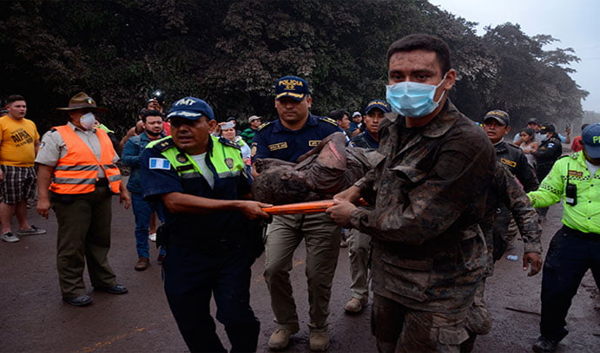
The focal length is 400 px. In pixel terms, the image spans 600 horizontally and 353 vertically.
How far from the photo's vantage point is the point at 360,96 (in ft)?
62.8

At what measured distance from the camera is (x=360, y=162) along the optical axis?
2869 mm

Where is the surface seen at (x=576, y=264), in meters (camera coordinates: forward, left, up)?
(3.48, -2.42, -0.77)

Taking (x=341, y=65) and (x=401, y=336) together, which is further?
(x=341, y=65)

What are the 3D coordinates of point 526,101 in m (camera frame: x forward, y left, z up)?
(30.72, -17.46, 5.82)

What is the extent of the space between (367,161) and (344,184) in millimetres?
240

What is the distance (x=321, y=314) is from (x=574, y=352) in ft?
7.94

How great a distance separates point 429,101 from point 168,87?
14185mm

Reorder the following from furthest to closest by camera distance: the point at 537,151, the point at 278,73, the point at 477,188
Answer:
the point at 278,73
the point at 537,151
the point at 477,188

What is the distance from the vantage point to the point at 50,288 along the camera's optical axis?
4.80m

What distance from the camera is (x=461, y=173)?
1.83 m

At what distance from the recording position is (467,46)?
82.8 feet

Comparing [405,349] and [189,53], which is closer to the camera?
[405,349]

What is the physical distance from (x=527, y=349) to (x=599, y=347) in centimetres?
75

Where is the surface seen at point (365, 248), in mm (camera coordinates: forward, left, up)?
(4258, -696, -770)

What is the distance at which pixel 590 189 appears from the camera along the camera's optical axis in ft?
11.3

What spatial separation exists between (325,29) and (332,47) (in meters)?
0.89

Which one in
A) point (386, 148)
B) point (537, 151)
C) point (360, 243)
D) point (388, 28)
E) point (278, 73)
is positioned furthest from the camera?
point (388, 28)

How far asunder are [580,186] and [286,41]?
14.2 metres

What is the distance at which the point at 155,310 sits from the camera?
428 cm

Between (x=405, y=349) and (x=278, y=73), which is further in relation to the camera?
(x=278, y=73)

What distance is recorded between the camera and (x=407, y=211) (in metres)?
1.94

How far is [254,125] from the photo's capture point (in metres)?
9.41
